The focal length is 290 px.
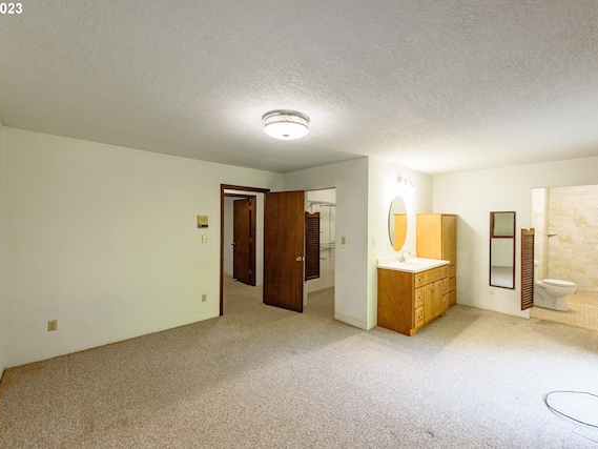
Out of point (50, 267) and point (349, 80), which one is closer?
point (349, 80)

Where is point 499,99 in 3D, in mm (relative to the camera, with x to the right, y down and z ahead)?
(1434, -892, 2015)

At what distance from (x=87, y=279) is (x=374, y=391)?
3218mm

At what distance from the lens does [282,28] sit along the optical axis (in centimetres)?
134

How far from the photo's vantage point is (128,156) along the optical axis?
3.63m

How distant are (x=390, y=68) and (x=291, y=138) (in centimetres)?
107

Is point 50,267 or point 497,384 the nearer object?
point 497,384

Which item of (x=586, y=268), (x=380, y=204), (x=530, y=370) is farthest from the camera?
(x=586, y=268)

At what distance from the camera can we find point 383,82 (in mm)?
1821

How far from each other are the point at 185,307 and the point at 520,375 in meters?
3.95

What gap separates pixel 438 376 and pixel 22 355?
4.04 m

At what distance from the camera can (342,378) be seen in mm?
2669

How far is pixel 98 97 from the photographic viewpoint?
2.16 m

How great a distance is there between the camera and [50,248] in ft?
10.3

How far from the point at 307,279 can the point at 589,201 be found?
568cm

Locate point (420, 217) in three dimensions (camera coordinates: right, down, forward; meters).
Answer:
(2.08, -0.13, 4.85)

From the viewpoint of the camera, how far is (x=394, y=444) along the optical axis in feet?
6.07

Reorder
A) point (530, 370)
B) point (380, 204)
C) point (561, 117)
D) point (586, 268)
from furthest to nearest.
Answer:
point (586, 268), point (380, 204), point (530, 370), point (561, 117)

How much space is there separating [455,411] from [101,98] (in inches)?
138

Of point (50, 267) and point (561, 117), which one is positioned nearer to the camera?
point (561, 117)

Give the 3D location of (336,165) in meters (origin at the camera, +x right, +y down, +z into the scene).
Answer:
(0.57, -0.87, 4.27)

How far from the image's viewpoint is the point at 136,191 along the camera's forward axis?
369 cm

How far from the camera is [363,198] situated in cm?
392
